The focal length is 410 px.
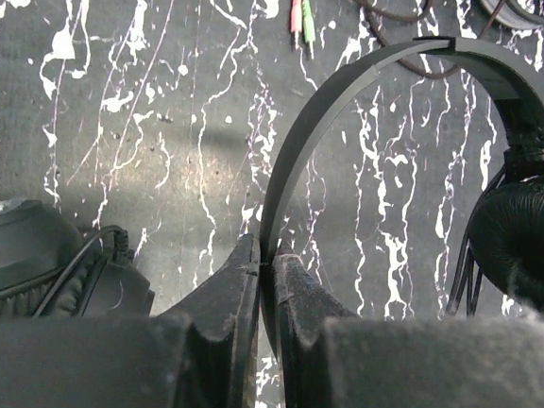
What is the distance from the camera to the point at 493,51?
133 mm

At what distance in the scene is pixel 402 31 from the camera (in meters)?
0.37

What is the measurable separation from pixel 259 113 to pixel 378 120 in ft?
0.37

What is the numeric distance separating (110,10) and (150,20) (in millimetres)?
27

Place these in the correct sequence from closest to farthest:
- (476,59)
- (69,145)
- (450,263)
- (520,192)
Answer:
(476,59), (520,192), (69,145), (450,263)

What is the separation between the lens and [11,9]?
25.9 centimetres

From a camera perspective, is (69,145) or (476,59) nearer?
(476,59)

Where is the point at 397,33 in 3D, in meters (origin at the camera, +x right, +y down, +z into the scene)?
(0.115, -0.156, 0.370)

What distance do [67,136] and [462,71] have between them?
360mm

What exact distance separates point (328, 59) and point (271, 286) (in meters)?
0.27

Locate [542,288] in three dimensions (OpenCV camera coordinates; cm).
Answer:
(11.4, 3.5, 17.0)

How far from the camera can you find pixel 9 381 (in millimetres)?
31

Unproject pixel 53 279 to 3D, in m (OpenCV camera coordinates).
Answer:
(-0.106, 0.036, 0.198)

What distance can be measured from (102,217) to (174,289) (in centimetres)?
7.3

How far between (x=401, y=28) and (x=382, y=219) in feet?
0.58

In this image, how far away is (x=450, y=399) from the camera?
3.0 centimetres

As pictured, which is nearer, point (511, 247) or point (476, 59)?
point (476, 59)

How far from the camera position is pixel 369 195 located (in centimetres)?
36.2

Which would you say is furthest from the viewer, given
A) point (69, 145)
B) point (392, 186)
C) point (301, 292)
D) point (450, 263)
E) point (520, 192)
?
point (450, 263)

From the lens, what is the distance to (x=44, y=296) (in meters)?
0.19

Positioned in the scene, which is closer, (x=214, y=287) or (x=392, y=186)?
(x=214, y=287)

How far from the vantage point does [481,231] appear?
189 mm

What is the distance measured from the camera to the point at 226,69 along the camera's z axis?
31.2 centimetres
